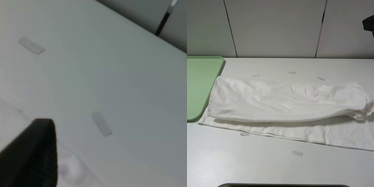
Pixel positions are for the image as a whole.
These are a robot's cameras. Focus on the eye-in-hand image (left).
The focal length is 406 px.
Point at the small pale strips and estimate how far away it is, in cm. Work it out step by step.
Location: (31, 45)
Endpoints: (19, 39), (42, 52)
Size in pixels = √((42 - 19)² + (52 - 39)²) = 26 px
Actual size ≈ 3.2 cm
Depth = focal length × actual size / size in pixels = 406 × 3.2 / 26 = 50.0 cm
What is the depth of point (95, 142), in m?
0.459
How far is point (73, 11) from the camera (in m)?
0.564
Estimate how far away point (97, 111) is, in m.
0.482
